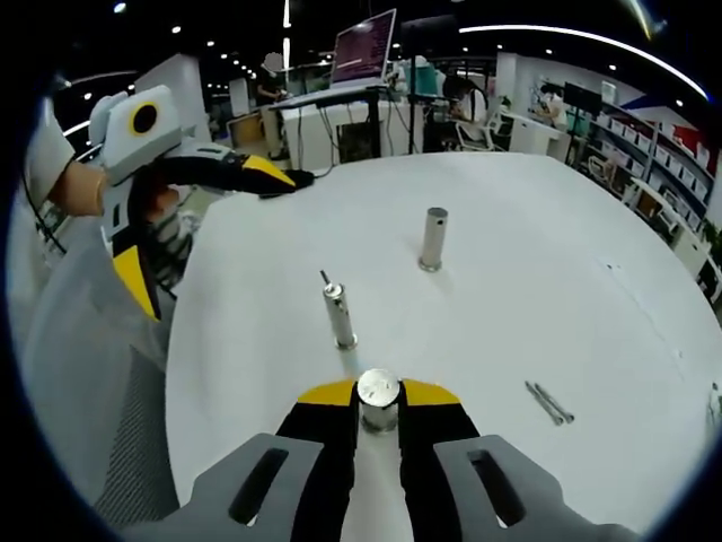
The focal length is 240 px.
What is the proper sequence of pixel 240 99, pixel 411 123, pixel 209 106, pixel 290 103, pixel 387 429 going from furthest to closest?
pixel 240 99 > pixel 209 106 > pixel 411 123 > pixel 290 103 > pixel 387 429

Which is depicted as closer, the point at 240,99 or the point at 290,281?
the point at 290,281

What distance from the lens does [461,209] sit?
0.338m

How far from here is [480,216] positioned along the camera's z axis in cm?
32.5

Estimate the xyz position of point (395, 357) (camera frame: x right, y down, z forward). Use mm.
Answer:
(17, 63, 179)

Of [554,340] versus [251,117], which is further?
[251,117]

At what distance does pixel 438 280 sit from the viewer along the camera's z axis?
235 millimetres

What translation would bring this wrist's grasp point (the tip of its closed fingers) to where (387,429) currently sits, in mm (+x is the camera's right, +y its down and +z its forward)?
(6, 40, 10)

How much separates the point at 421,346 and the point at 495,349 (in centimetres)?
6.5

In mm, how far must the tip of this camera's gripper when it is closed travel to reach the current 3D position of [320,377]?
62

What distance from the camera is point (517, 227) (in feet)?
1.003

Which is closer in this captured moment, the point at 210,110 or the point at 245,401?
the point at 245,401

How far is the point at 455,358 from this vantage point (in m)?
0.174

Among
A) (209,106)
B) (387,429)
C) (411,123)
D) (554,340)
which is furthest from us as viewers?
(209,106)

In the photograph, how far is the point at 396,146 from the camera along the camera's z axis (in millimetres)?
1853

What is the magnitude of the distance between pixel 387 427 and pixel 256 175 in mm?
203

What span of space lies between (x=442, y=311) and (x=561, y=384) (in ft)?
0.440

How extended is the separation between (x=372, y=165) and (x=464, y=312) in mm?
398

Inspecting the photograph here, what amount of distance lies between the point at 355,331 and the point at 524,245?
0.246 meters

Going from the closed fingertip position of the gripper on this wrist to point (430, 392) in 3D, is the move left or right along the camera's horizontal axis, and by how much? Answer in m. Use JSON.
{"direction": "right", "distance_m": 0.021}

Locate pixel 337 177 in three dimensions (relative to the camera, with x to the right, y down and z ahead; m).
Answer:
(-0.068, -0.190, 0.434)

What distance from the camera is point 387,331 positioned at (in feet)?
0.643

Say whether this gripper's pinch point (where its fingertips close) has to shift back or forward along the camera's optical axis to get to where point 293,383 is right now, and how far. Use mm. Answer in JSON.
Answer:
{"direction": "forward", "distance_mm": 38}

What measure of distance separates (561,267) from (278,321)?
34.1 centimetres

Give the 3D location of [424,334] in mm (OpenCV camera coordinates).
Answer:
(43, 49, 192)

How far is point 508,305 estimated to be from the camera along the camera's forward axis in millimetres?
208

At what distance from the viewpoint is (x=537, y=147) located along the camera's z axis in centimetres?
230.8
